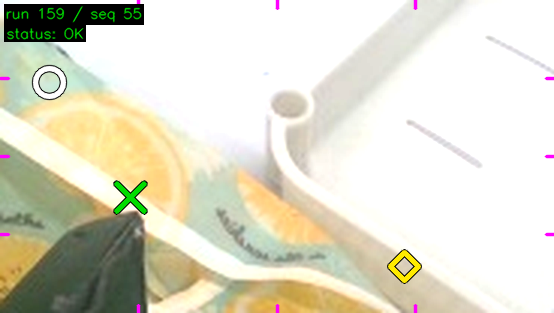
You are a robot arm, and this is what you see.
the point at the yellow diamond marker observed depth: 192 mm
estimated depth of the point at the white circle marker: 185 mm
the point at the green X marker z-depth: 176 mm
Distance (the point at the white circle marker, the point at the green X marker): 40 mm
